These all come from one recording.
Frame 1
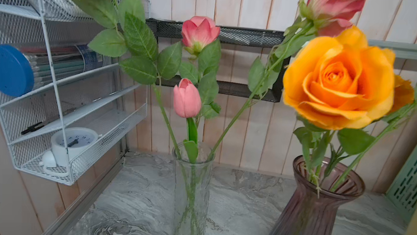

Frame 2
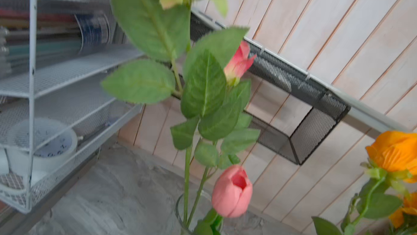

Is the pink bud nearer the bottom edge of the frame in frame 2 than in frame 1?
yes
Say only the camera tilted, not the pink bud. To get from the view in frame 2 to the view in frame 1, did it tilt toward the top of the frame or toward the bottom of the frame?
toward the bottom of the frame
